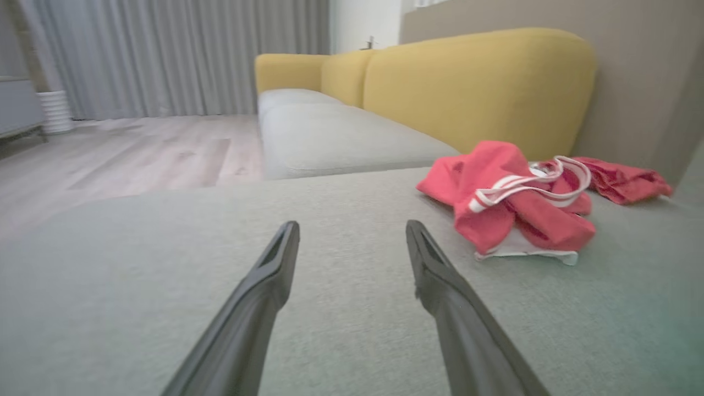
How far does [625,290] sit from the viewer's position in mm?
247

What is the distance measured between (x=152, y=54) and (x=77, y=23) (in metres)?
0.71

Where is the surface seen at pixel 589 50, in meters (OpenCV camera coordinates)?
(0.642, -0.432, 0.690)

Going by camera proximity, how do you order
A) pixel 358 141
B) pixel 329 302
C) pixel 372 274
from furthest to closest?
pixel 358 141
pixel 372 274
pixel 329 302

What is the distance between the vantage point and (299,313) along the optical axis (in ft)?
0.69

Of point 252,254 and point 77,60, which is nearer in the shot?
point 252,254

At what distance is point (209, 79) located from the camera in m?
3.16

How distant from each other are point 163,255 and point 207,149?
1.97 meters

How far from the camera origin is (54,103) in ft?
7.27

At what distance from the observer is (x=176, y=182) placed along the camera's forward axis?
140.6 centimetres

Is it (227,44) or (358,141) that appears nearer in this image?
(358,141)

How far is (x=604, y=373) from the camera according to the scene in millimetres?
184

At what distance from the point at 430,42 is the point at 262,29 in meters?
2.86

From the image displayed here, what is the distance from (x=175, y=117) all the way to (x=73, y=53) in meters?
1.15

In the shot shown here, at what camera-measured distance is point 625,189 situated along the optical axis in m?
0.40

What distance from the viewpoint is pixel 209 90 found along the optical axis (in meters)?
3.21

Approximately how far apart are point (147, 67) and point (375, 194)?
3780 millimetres

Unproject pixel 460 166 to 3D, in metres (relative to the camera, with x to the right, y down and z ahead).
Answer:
(0.128, -0.052, 0.318)

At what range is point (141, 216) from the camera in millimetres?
337

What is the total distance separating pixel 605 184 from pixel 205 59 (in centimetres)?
380.0

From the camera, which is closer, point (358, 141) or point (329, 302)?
point (329, 302)

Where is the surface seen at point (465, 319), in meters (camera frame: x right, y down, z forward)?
(0.028, 0.027, 0.065)

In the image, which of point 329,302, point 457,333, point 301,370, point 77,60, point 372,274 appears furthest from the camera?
point 77,60
